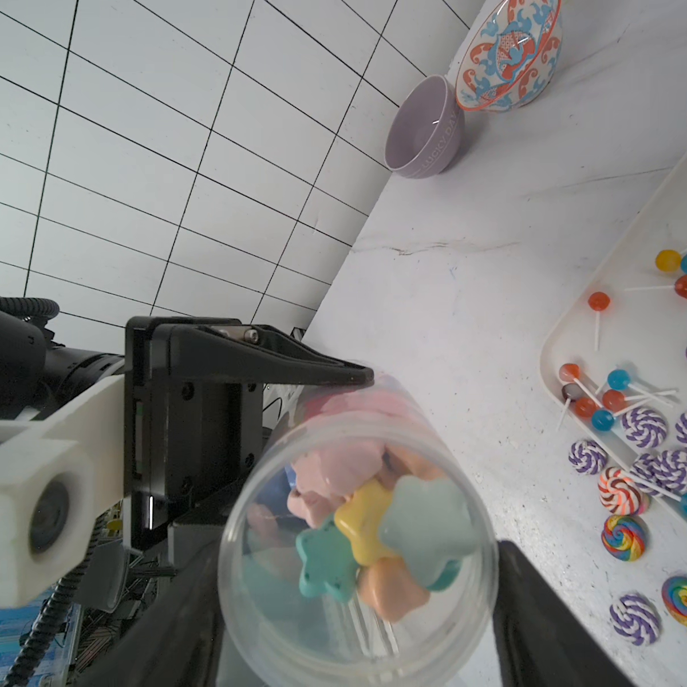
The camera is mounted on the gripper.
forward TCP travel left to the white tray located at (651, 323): 7.5 inches
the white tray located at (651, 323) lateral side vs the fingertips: Right
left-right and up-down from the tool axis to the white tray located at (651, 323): Right 8.1 inches / down 0.9 inches
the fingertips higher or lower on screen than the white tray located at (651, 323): Lower
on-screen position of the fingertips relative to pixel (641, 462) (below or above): Below
